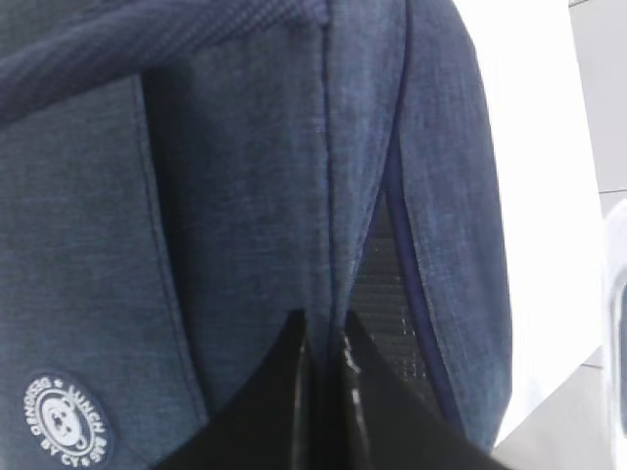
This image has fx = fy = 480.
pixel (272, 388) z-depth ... 8.2 centimeters
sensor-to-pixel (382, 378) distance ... 8.5 centimeters
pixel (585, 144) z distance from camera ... 71.8 centimeters
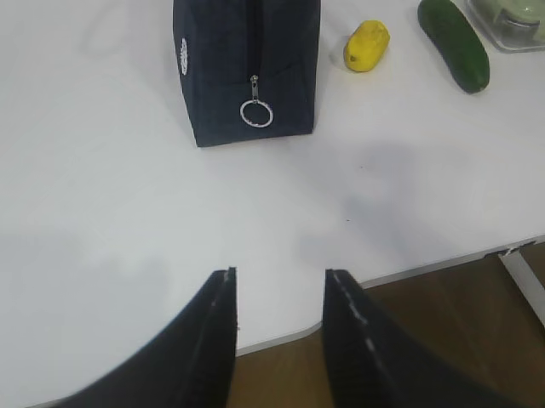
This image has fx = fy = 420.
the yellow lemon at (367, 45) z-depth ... 46.8 centimeters
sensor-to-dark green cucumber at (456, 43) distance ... 47.8 centimeters
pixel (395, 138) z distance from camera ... 43.4 centimeters
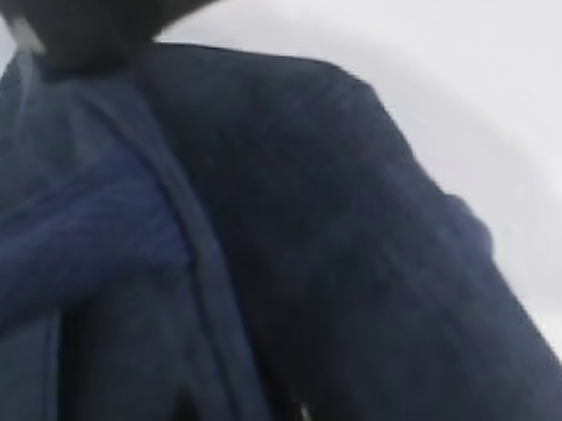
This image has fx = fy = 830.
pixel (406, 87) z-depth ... 41.4 centimeters
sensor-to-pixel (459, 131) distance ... 41.2 centimeters
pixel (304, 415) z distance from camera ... 10.7 centimeters
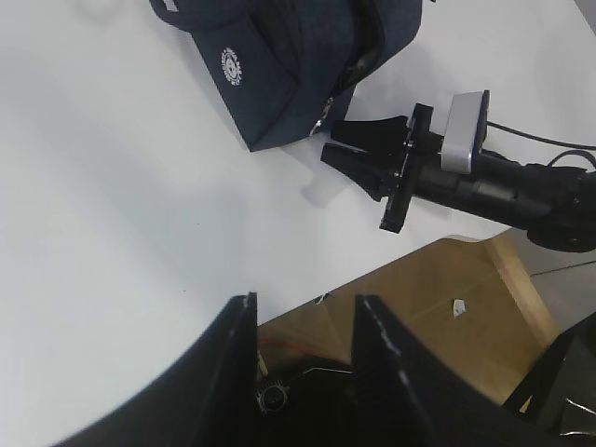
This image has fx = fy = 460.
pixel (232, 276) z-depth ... 45.3 centimeters
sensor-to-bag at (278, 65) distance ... 38.2 centimeters
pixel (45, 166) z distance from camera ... 42.7 centimeters
